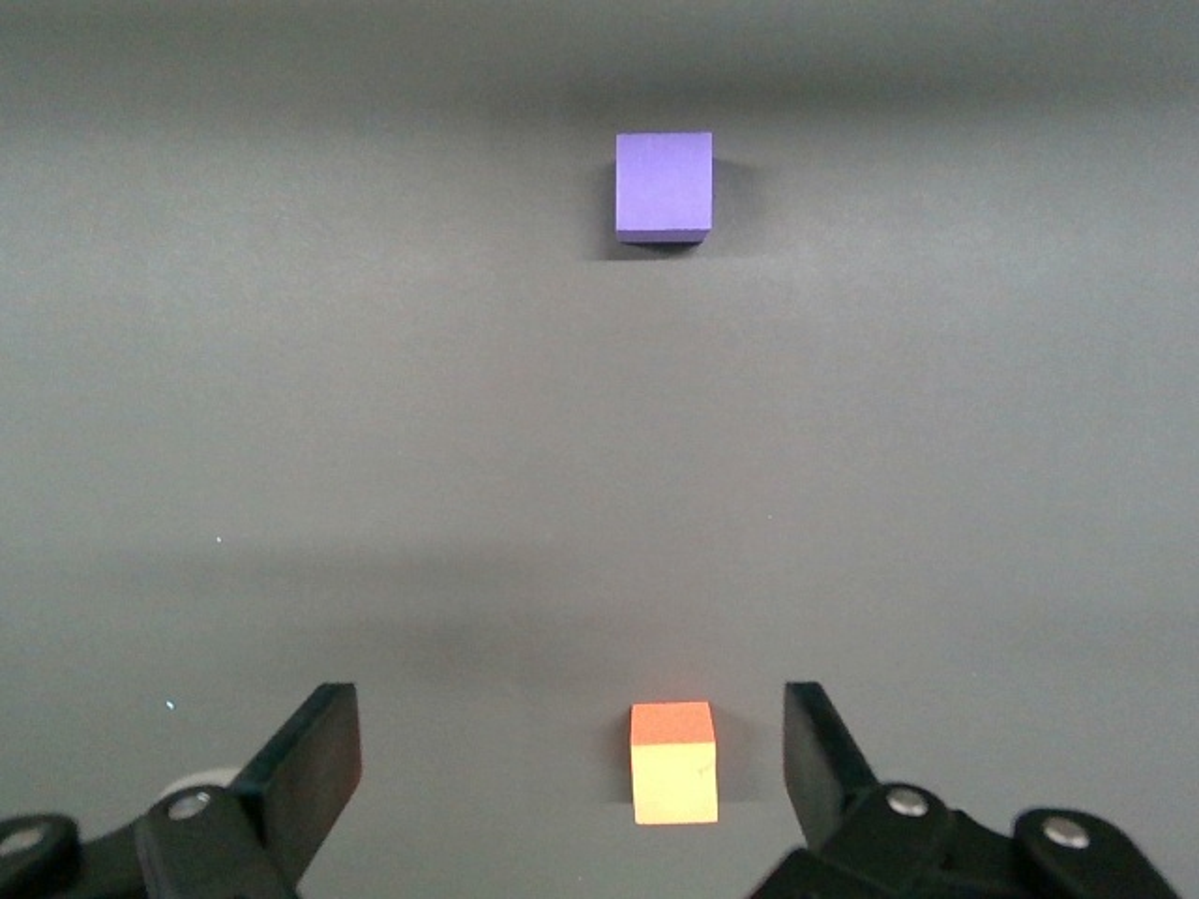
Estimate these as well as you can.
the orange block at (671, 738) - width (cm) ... 5.8
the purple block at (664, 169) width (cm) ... 5.9
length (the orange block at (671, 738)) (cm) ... 8.4
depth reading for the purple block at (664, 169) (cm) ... 45.8
